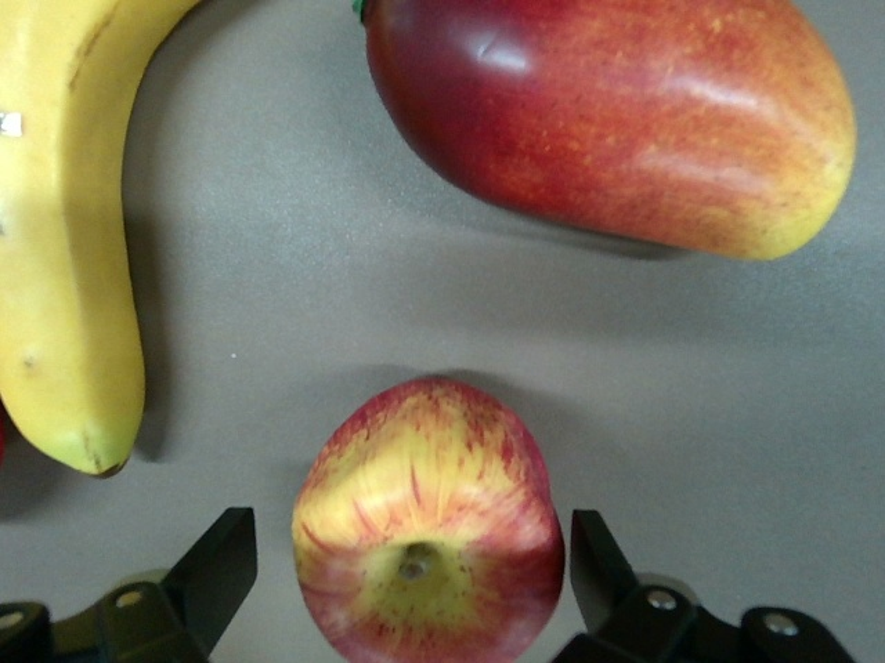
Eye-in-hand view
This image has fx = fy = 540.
[request] From this vantage point, how far off is the apple at pixel (425,522)?
[reply] Approximately 0.117 m.
[request] In the image, to point at the apple at pixel (425,522), up or down for the end effector?
[reply] Up, as the camera sees it.
